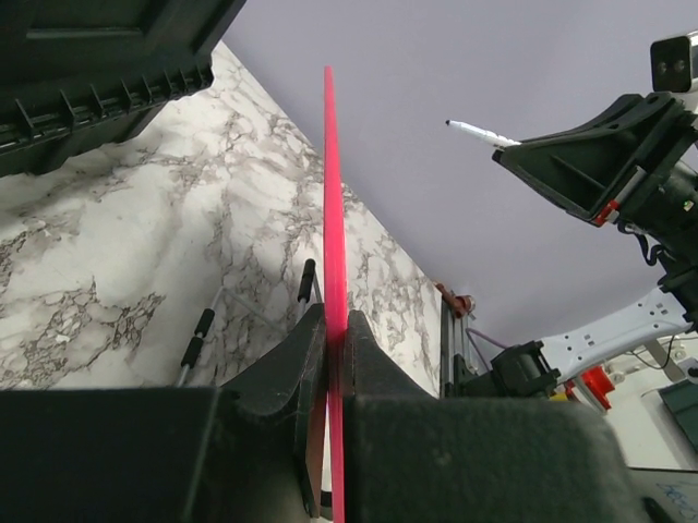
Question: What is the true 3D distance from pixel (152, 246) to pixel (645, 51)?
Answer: 809 millimeters

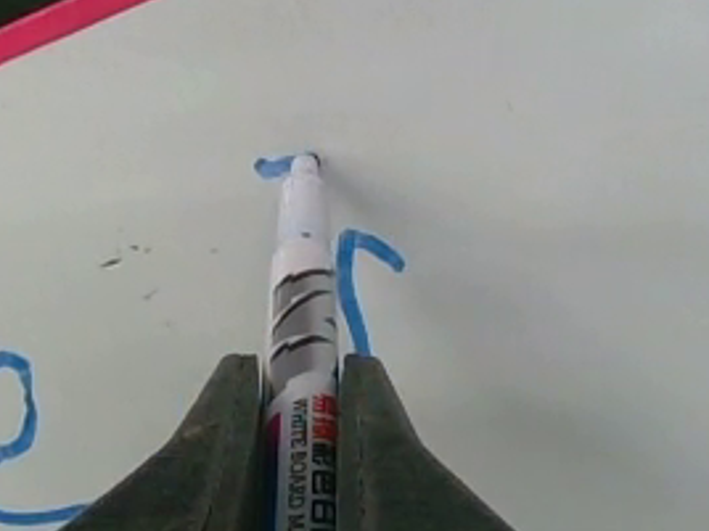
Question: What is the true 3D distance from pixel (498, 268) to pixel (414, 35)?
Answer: 43 millimeters

